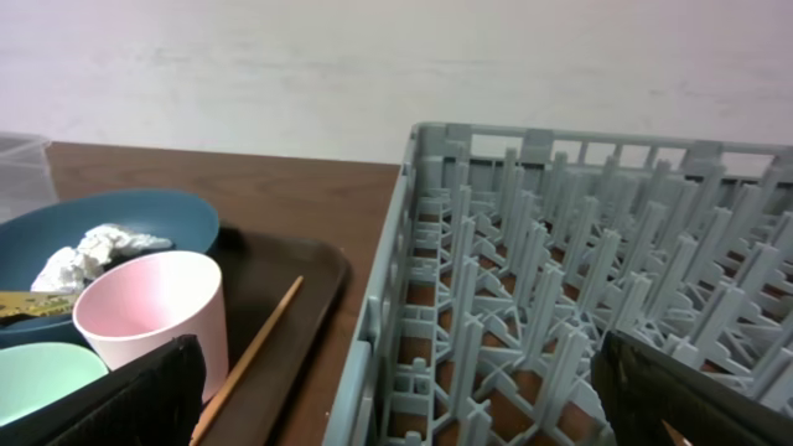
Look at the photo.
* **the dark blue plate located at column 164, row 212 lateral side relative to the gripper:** Left
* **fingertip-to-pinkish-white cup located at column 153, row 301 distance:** 23.1 cm
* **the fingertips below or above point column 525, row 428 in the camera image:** Above
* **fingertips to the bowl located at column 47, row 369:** 25.7 cm
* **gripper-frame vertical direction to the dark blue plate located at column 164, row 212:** Down
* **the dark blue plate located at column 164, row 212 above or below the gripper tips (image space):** Above
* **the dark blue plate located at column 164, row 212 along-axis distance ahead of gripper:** 30.3 cm
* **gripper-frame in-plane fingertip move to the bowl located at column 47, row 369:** 20.7 cm to the left, then 10.9 cm down
